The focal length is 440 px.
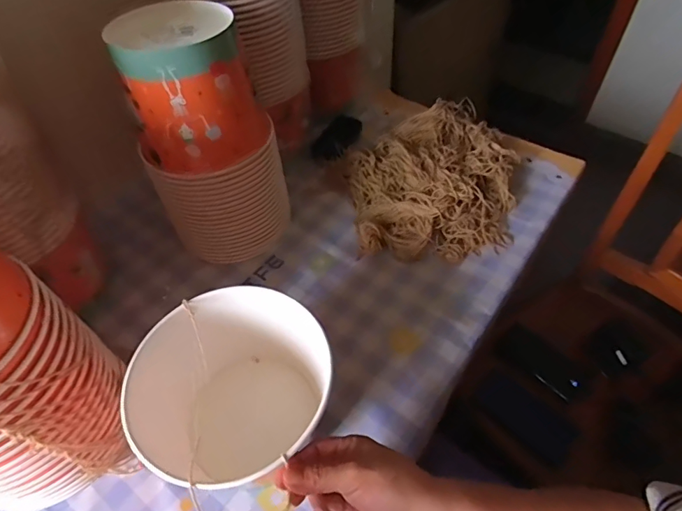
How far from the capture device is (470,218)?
0.620 metres

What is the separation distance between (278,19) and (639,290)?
2.771 ft

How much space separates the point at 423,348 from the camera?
0.517m

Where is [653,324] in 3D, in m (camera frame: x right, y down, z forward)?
(0.654, 0.145, 0.898)

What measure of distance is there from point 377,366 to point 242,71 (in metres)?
0.362

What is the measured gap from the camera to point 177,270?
0.622m

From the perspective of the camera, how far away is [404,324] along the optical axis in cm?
53.9

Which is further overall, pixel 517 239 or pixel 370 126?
pixel 370 126

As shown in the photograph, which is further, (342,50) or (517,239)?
(342,50)

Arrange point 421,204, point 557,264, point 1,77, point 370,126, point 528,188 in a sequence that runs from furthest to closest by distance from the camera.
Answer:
point 557,264 → point 370,126 → point 528,188 → point 421,204 → point 1,77

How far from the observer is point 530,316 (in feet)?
3.486

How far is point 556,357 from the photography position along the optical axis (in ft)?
2.544

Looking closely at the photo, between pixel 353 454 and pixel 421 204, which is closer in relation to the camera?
pixel 353 454

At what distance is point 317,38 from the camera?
28.46 inches

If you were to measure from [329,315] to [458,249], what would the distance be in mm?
202

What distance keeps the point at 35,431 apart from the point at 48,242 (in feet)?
0.644

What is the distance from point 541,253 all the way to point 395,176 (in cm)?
52.1

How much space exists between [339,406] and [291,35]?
0.474 m

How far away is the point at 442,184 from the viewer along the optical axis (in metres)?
0.624

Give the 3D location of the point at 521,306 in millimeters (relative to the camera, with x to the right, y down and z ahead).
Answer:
(442, 125, 1063)

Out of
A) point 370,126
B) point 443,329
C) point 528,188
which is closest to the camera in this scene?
point 443,329

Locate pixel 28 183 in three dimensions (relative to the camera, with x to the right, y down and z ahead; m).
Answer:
(-0.301, -0.069, 0.443)

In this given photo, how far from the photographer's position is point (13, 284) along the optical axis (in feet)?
1.141
